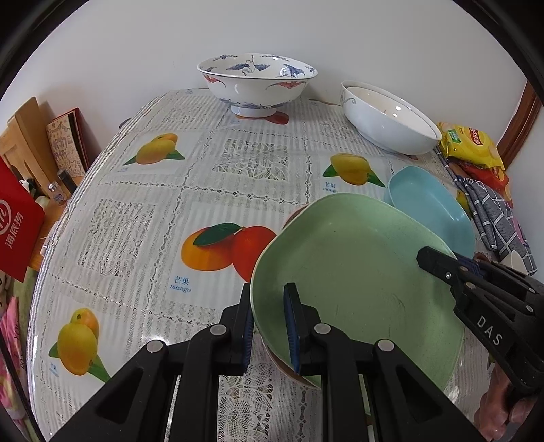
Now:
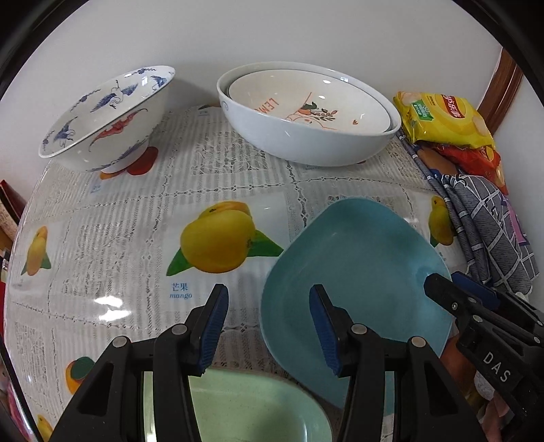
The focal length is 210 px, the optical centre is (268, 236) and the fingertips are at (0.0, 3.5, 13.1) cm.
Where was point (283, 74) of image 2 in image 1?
[374, 95]
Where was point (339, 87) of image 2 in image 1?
[405, 112]
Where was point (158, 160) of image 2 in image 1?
[291, 120]
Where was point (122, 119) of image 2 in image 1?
[297, 81]
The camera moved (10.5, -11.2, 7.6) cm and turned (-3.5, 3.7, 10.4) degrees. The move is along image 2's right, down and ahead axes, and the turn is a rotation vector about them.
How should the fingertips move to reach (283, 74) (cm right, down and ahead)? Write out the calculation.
Same point in image 1: (374, 95)
Lens distortion: too large to triangulate
Estimated depth ~ 21.9 cm
Right of the camera ~ 2.0 cm
Down from the camera ~ -21.8 cm
From the fingertips = (right, down, depth) - fingertips = (2.0, -21.8, 21.9) - (0.0, 3.5, 13.1) = (2.0, -25.3, 8.8) cm
Between the fingers? no
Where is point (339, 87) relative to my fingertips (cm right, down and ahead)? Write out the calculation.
Same point in image 1: (405, 112)
Lens distortion: too large to triangulate
Estimated depth ~ 21.8 cm
Right of the camera ~ 9.6 cm
Down from the camera ~ -20.2 cm
From the fingertips = (right, down, depth) - fingertips = (9.6, -20.2, 21.8) - (0.0, 3.5, 13.1) = (9.6, -23.7, 8.7) cm
Between the fingers? no
